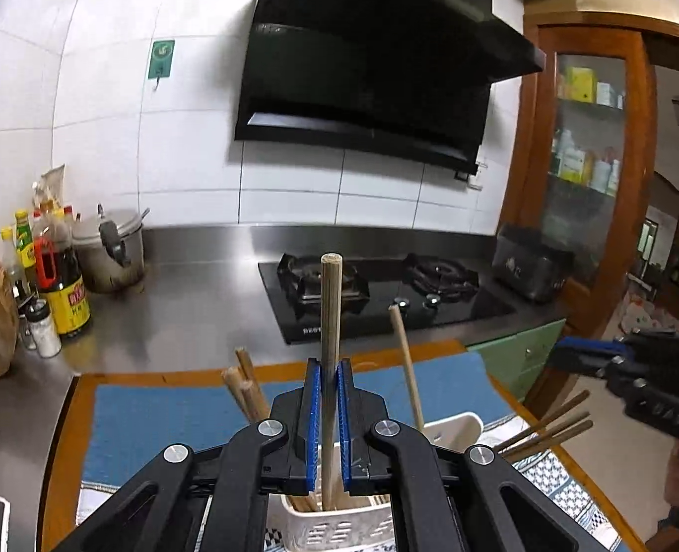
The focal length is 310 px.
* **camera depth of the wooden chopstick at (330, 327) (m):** 0.108
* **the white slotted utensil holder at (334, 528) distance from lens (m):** 0.181
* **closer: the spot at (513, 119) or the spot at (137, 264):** spot at (137, 264)
